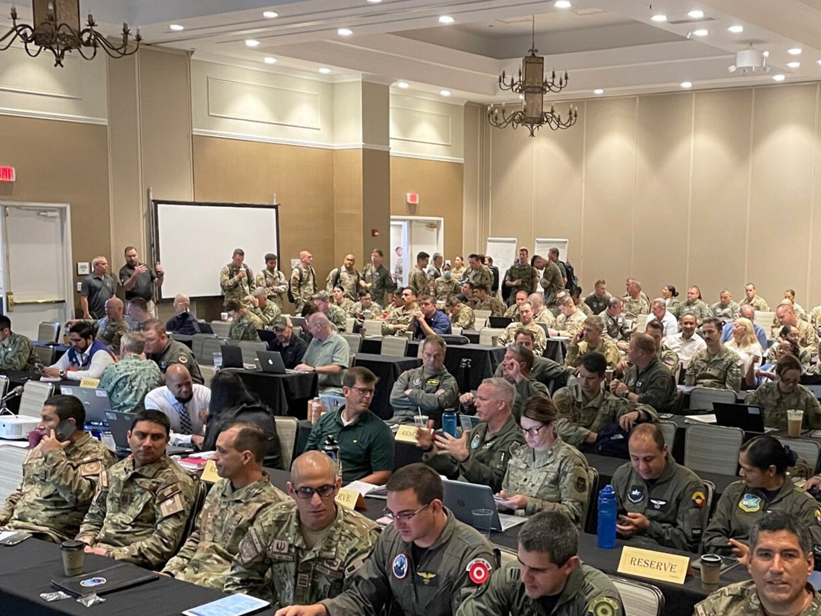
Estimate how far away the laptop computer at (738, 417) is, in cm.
686.7
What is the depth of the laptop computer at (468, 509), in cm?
449.6
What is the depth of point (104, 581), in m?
3.697
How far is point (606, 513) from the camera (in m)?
4.398
